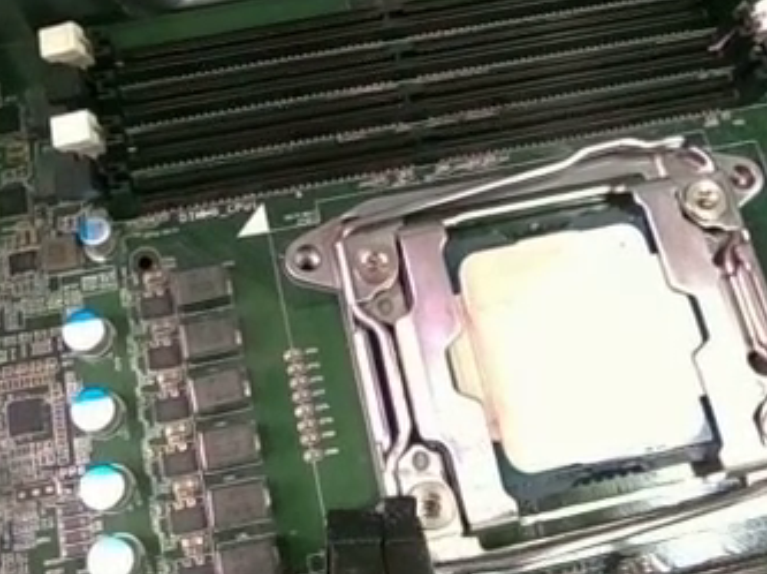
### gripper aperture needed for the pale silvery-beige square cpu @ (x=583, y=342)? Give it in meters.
0.05

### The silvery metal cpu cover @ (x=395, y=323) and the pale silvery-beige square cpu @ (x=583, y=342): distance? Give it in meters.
0.04

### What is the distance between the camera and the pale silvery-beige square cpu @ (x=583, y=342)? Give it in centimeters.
17

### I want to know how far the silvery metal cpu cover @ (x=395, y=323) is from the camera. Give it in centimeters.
18

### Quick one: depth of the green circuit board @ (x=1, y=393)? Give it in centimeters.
18

